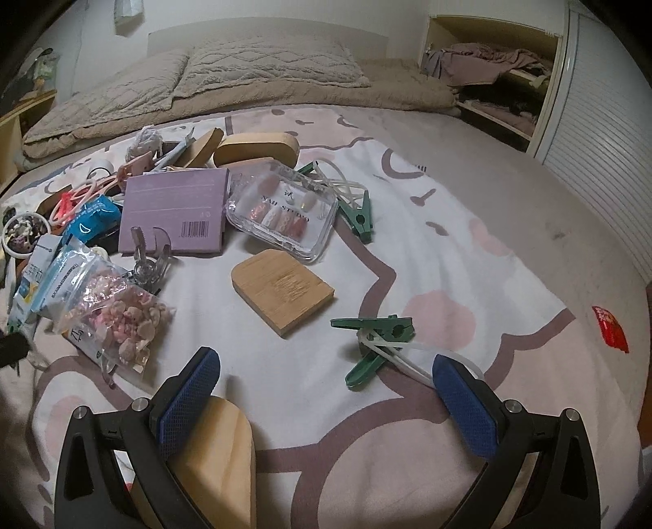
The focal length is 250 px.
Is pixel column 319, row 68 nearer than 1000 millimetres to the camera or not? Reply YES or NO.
YES.
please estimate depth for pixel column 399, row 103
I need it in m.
~0.756 metres.
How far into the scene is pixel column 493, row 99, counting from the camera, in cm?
~74.7 centimetres.
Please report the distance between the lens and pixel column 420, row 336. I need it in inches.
~5.0 inches.
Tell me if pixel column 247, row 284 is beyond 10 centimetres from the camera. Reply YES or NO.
YES.
